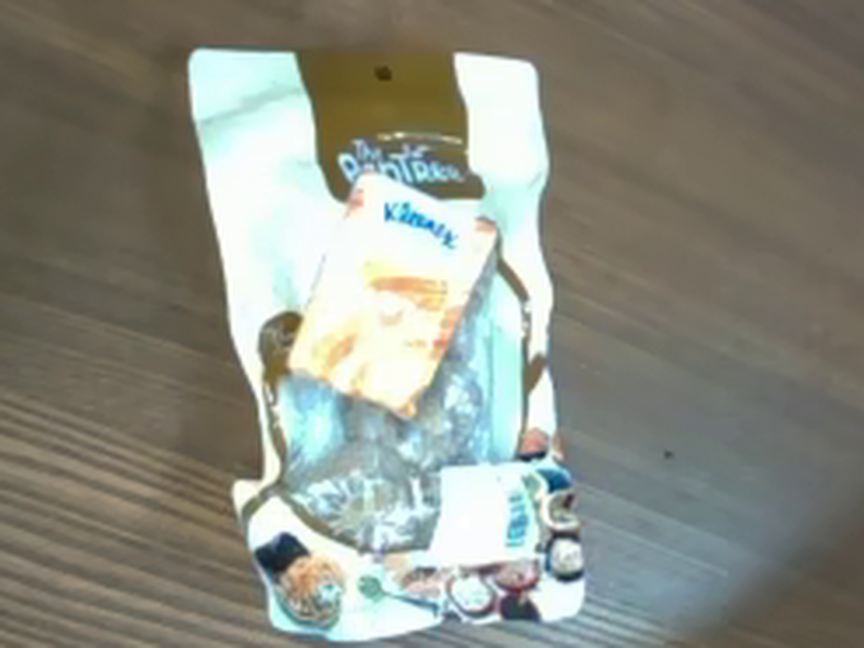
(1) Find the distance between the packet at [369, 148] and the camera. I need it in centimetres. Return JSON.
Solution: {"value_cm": 42.5}
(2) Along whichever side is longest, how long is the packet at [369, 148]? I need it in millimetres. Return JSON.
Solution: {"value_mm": 221}
